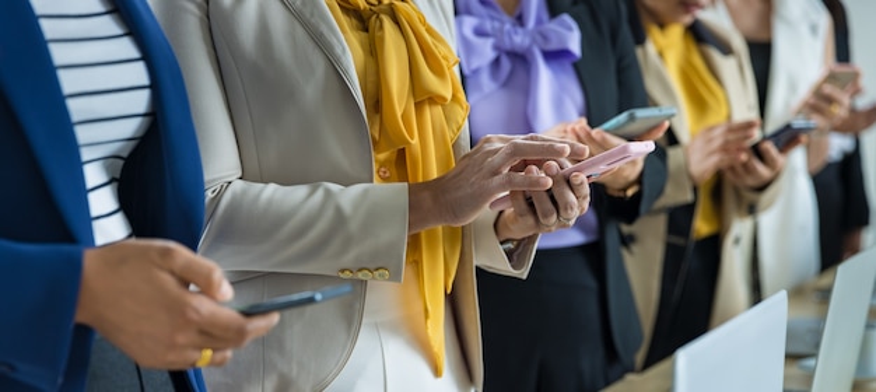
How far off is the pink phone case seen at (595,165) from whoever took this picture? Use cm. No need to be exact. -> 164 cm
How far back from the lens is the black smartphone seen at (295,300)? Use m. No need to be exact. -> 1.28 m
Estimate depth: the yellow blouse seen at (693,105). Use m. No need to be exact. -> 2.77 m
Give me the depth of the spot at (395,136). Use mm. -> 1702 mm
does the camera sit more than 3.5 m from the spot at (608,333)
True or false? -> false
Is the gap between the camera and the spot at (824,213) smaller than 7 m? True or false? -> true
